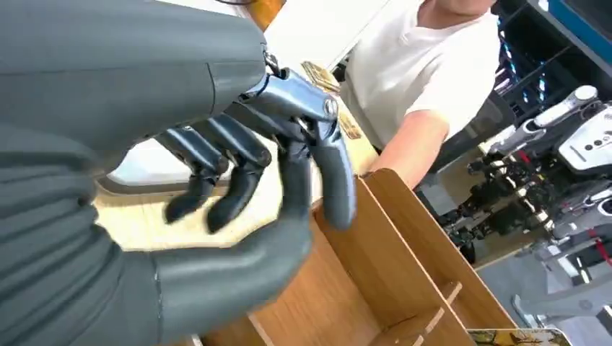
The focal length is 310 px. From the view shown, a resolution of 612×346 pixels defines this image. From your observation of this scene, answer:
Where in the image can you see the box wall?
(405,245)

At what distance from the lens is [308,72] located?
63.0cm

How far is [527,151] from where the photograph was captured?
1.875m
